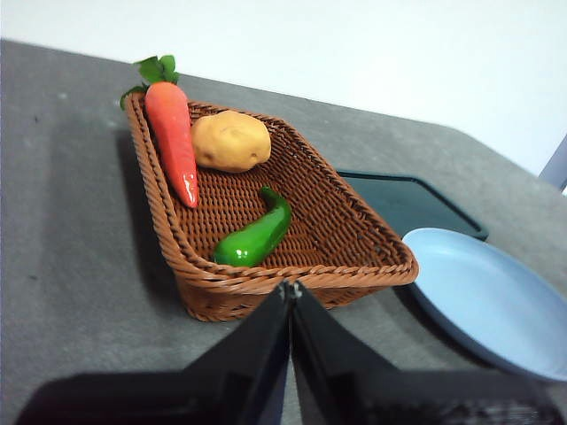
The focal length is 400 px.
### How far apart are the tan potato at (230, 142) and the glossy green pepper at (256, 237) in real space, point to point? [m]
0.141 m

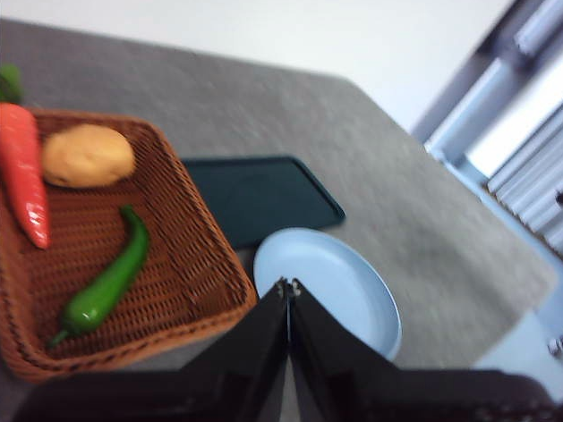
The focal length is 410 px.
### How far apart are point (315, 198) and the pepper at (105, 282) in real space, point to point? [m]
0.388 m

